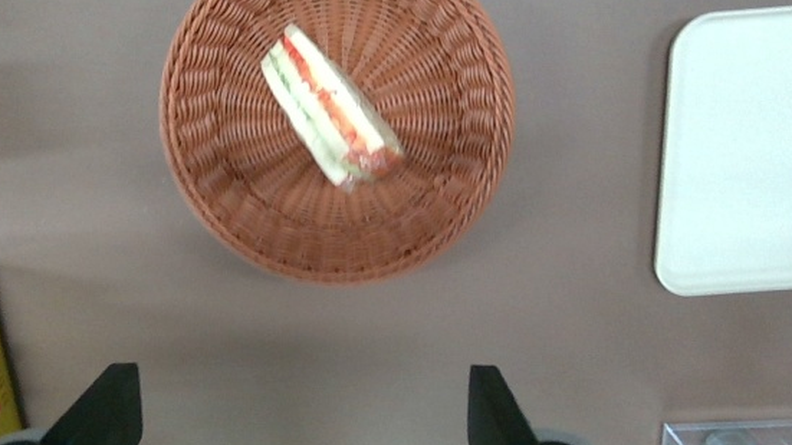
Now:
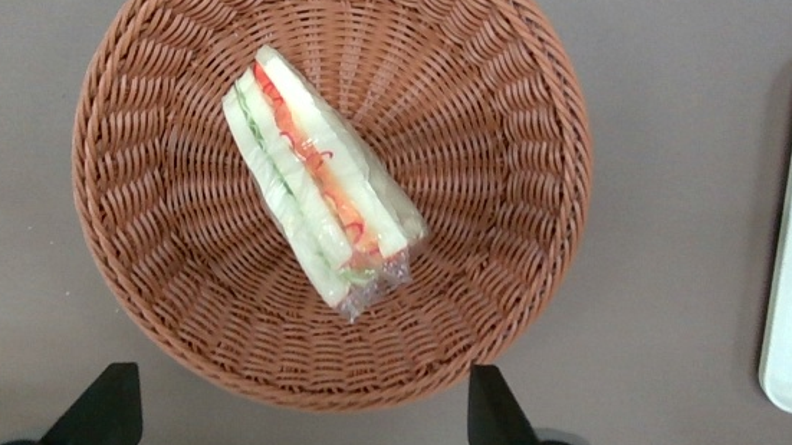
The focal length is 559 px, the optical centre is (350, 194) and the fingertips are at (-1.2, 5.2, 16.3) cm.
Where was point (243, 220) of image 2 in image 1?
[273, 151]
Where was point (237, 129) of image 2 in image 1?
[272, 80]
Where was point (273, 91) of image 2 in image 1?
[296, 54]
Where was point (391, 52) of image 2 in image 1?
[377, 28]
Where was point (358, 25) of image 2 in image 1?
[354, 9]
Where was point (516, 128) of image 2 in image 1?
[466, 80]
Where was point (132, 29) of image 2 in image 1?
[203, 13]
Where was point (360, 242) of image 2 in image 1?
[354, 143]
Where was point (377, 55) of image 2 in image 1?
[367, 30]
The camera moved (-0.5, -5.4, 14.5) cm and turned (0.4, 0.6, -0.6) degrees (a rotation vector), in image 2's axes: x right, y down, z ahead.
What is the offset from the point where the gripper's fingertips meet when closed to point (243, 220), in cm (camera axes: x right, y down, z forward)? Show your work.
In image 1: (273, 151)
Lens distortion: small
With the camera's turn undone = (273, 151) rotated by (-0.4, -0.6, 0.6) degrees = (268, 154)
Parallax in y = 154 - 220 = -66 px
Pixels from centre = 154 - 194 = -40 px
Depth = (focal length * move down - pixels from centre * move ahead) / parallax = (559 * (-5.4) - (-40) * 14.5) / (-66) = (-3018.6 - (-580)) / (-66) = -2438.6 / (-66) = 36.9 cm
Right of the camera = (x - centre x) * depth / focal length = (243 - 350) * 36.9 / 559 = -7.1 cm
Down from the camera = (y - centre y) * depth / focal length = (220 - 194) * 36.9 / 559 = 1.7 cm
From the fingertips = (right, down, depth) - fingertips = (-7.1, 1.7, 36.9) - (-1.2, 5.2, 16.3) = (-5.9, -3.5, 20.6) cm
Between the fingers? no
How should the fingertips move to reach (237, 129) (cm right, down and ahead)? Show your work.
In image 1: (272, 80)
Lens distortion: small
With the camera's turn undone = (272, 80) rotated by (-0.4, -0.6, 0.6) degrees = (267, 83)
Parallax in y = 83 - 129 = -46 px
Pixels from centre = 83 - 194 = -111 px
Depth = (focal length * move down - pixels from centre * move ahead) / parallax = (559 * (-5.4) - (-111) * 14.5) / (-46) = (-3018.6 - (-1609.5)) / (-46) = -1409.1 / (-46) = 30.6 cm
Right of the camera = (x - centre x) * depth / focal length = (237 - 350) * 30.6 / 559 = -6.2 cm
Down from the camera = (y - centre y) * depth / focal length = (129 - 194) * 30.6 / 559 = -3.6 cm
From the fingertips = (right, down, depth) - fingertips = (-6.2, -3.6, 30.6) - (-1.2, 5.2, 16.3) = (-5.0, -8.8, 14.3) cm
Between the fingers? no
